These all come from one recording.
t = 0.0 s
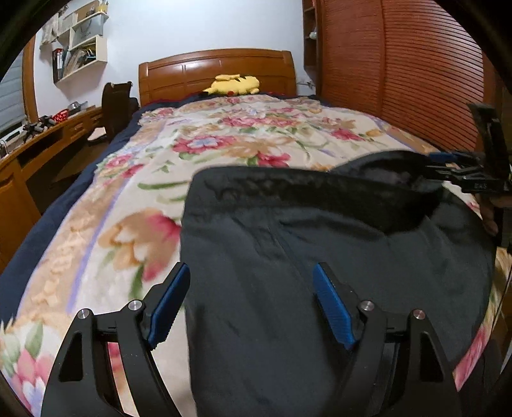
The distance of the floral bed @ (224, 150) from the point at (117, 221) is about 32cm.
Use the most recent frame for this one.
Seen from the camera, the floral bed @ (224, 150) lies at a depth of 50cm.
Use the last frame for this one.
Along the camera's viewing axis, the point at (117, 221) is 28cm out.
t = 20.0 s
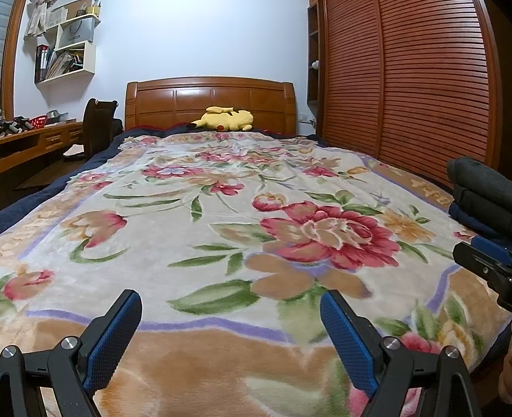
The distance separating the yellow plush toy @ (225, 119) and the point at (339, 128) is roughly 78cm.
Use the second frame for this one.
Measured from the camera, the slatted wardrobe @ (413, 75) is 82cm away.
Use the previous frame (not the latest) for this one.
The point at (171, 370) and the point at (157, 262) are 13cm apart.
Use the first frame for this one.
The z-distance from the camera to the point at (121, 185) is 38cm.
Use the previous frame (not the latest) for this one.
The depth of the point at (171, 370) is 12cm.
